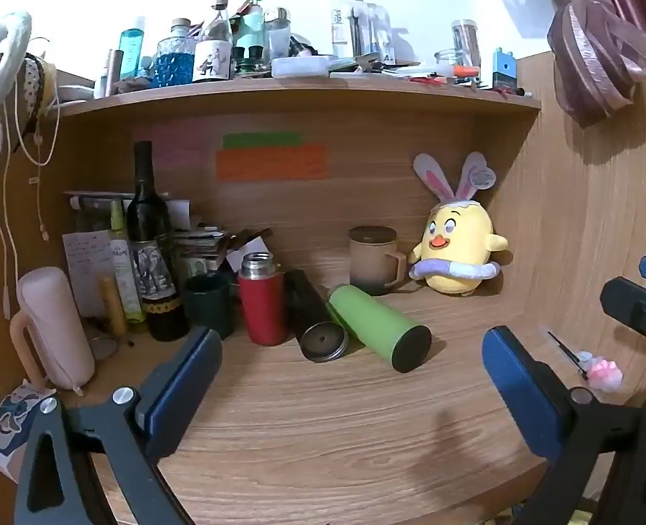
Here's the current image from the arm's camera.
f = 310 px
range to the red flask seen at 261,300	0.41 m
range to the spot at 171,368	0.08 m
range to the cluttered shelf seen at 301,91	0.35 m
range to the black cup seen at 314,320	0.40 m
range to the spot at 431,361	0.39 m
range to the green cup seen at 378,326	0.39 m
